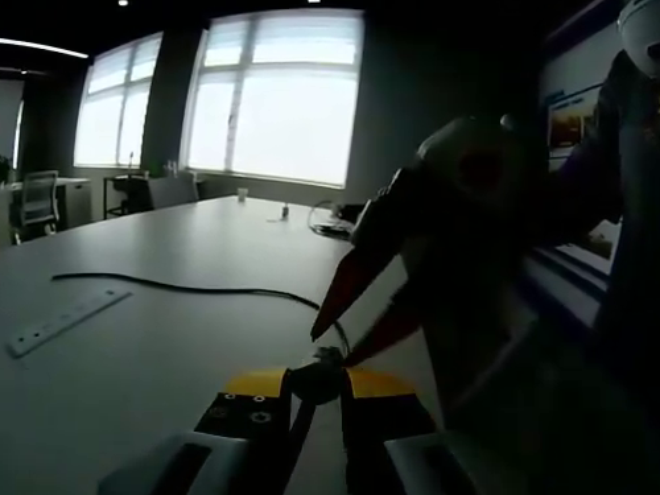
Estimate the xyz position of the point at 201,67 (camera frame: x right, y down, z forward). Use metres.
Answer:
(-1.433, -2.051, 2.465)

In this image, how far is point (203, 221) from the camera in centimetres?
114.2

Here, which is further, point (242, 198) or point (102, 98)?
point (102, 98)

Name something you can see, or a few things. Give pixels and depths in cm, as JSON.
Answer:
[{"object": "gland", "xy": [313, 378], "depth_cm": 11.2}]

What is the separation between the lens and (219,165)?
8.810 ft

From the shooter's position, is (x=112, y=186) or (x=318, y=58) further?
(x=112, y=186)

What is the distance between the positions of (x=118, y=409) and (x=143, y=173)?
138.10 inches

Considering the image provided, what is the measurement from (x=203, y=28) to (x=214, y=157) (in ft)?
5.61

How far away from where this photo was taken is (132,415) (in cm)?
21.0

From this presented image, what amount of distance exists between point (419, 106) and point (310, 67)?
1071 mm

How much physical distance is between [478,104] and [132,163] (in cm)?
403.8

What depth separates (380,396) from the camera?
0.09 metres

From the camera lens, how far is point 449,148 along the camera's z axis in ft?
0.49

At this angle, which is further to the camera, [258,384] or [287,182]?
[287,182]

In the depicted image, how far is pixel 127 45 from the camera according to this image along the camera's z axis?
2577mm

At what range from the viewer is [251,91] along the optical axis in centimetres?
242.5

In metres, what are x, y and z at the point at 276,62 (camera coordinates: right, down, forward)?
(-0.503, -1.827, 2.301)

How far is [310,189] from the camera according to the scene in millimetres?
2454
